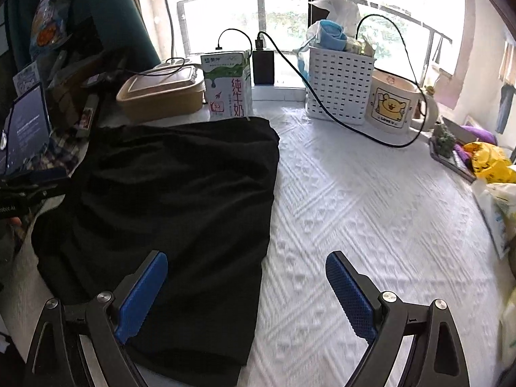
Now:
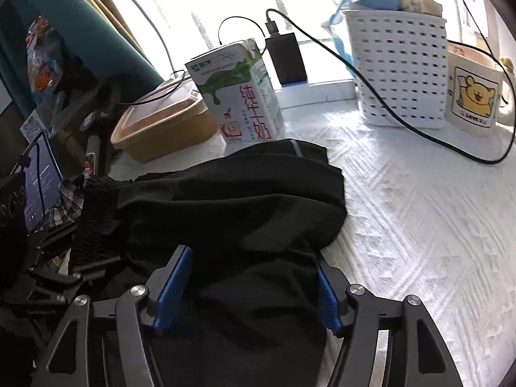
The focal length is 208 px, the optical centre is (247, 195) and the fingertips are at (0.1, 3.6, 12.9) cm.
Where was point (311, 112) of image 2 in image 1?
[272, 105]
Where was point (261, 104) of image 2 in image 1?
[243, 92]
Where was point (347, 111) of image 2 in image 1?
[297, 108]
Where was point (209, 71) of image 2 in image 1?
[215, 65]
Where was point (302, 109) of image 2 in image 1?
[266, 102]
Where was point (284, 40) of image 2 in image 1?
[265, 54]
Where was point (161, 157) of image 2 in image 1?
[154, 120]
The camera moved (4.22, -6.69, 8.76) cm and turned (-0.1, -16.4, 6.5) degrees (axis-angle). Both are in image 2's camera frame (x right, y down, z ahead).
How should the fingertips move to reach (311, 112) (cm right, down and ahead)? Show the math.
Same point in image 1: (272, 105)
Lens distortion: too large to triangulate
Depth by eye ≈ 21.7 cm
Right of the camera ≈ 7.3 cm
Down from the camera ≈ -9.5 cm
Offset = (right, down, depth) − fingertips = (7.3, -9.5, 21.7) − (0.1, 3.6, 12.9) = (7.2, -13.1, 8.8) cm
Is that point where the fingertips would close? no
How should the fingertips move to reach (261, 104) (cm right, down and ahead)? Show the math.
Same point in image 1: (243, 92)
Lens distortion: too large to triangulate
Depth by eye ≈ 17.9 cm
Right of the camera ≈ 1.3 cm
Down from the camera ≈ -8.4 cm
Offset = (right, down, depth) − fingertips = (1.3, -8.4, 17.9) − (0.1, 3.6, 12.9) = (1.2, -12.0, 5.0) cm
Is that point where the fingertips would close? no
